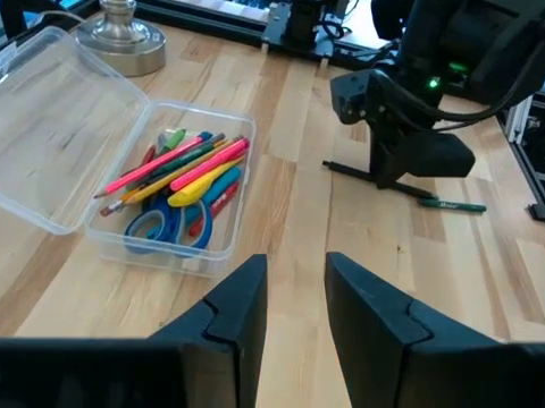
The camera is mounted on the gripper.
Say whether the surface at (147,220) is located less than 58 centimetres from the camera that shot this. Reply YES or NO.
YES.

how far away is the surface at (355,146) from the camera in this shot
(in centimeters)
50.2 centimetres.

From the viewpoint of this shot, is the surface at (342,281) under 5 centimetres away? Reply YES or NO.
NO.

How far from the camera would you say the surface at (336,50) is in centimeters?
66.0 centimetres.

Tell me how far into the scene the surface at (103,244) sits, measured from the camera. (in centimeters)
30.9 centimetres.

am i right that the surface at (127,186) is further from camera than the surface at (273,167)
Reply YES or NO.
NO.

how far the surface at (355,146) from the surface at (147,220)
(in centimeters)
30.0 centimetres.

